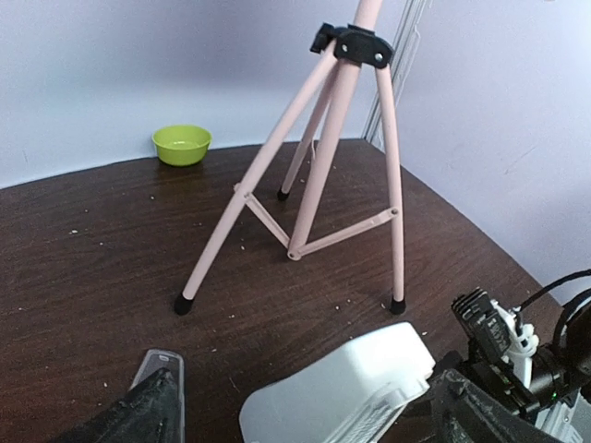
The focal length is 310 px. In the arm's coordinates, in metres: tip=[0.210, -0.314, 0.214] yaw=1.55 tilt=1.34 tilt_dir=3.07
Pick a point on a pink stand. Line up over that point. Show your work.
Pink stand: pixel (339, 74)
Where the gripper would land: below the image
Error right in the image ≈ 0.015 m
Error up in the image ≈ 0.247 m
Image right, in the arm's axes = (cos(yaw), sin(yaw)) = (cos(1.55), sin(1.55)) = (0.021, 1.000)
Image up, in the arm's axes = (-sin(yaw), cos(yaw)) = (-1.000, 0.021)
Move = error right · image right + error up · image up = 0.015 · (0.021, 1.000) + 0.247 · (-1.000, 0.021) = (-0.247, 0.020) m
Target = tip + move = (0.210, -0.314) + (-0.247, 0.020) = (-0.037, -0.294) m
Length of the move = √((-0.247)² + 0.020²) = 0.248 m
Lined up already (within 0.02 m)? 0.248 ≥ 0.02, so no
